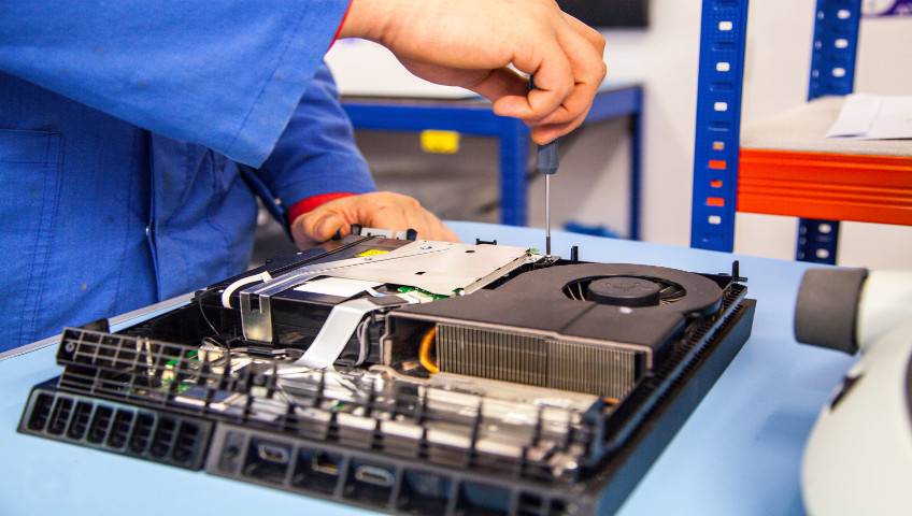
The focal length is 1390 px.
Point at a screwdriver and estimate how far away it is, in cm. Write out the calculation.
Location: (546, 169)
Edge pixels: (533, 76), (549, 255)
Span in the image = √((549 - 533)² + (255 - 76)²) = 180 px
Physical span ≈ 11.9 cm
Depth = focal length × physical span / span in the image = 1390 × 11.9 / 180 = 91.9 cm
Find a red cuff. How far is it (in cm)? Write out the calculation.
Location: (312, 204)
Edge pixels: (285, 215), (353, 194)
Span in the image = √((353 - 285)² + (215 - 194)²) = 71 px
Physical span ≈ 5.9 cm
Depth = focal length × physical span / span in the image = 1390 × 5.9 / 71 = 115.5 cm
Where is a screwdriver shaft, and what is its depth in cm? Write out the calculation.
Location: (547, 215)
Edge pixels: (547, 255), (549, 174)
Span in the image = √((549 - 547)² + (255 - 174)²) = 81 px
Physical span ≈ 5.5 cm
Depth = focal length × physical span / span in the image = 1390 × 5.5 / 81 = 94.4 cm
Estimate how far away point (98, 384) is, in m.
0.733
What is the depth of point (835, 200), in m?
1.033
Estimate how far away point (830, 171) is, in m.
1.032
